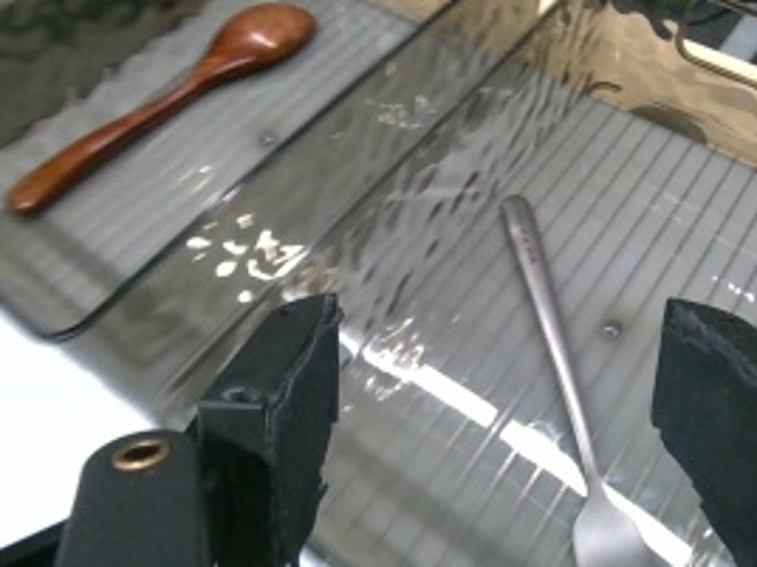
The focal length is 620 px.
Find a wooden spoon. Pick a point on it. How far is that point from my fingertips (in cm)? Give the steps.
Where the fingertips would meet: at (485, 340), depth ~ 11.2 cm
Wooden spoon: at (258, 35), depth ~ 32.1 cm
Ahead = object depth - fingertip depth = 32.1 - 11.2 = 20.9 cm
Right of the fingertips ~ -10.2 cm
Down from the fingertips ~ -14.5 cm
Total distance = sqrt(ahead**2 + right**2 + down**2) = sqrt(20.9**2 + (-10.2)**2 + (-14.5)**2) = 27.4 cm
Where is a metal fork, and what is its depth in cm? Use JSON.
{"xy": [560, 379], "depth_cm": 22.8}
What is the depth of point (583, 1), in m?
0.260
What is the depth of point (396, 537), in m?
0.205
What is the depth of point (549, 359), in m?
0.235
